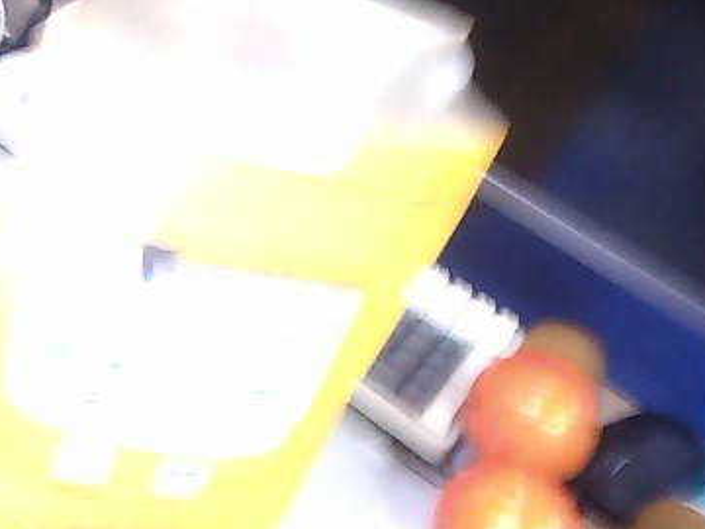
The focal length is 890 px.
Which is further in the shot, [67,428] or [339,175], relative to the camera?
[67,428]

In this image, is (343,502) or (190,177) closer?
(190,177)

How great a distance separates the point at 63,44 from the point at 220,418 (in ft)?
0.53

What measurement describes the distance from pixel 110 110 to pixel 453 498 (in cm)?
30.3

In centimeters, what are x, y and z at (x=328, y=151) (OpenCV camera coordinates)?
(-0.8, -3.7, 29.0)

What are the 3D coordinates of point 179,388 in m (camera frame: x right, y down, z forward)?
(-0.067, 0.048, 0.346)

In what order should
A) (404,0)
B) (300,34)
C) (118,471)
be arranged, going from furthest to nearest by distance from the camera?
(404,0) → (118,471) → (300,34)

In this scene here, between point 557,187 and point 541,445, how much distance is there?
0.14 metres

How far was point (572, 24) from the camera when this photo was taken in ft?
1.54

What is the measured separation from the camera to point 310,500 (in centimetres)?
51.1

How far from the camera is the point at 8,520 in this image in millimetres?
399

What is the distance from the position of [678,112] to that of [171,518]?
31.8cm

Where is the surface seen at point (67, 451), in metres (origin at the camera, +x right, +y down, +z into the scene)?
(-0.118, 0.077, 0.366)

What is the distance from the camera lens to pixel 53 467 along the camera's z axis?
373 mm

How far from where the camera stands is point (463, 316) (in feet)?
2.03

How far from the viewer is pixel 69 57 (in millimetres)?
276

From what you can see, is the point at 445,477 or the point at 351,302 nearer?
the point at 351,302

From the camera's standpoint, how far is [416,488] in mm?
554

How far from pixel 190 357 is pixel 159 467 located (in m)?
0.07

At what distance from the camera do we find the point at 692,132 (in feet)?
1.53

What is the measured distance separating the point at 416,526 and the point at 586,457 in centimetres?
10.5

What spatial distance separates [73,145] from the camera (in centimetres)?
28.3

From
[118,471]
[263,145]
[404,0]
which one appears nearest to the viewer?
[263,145]
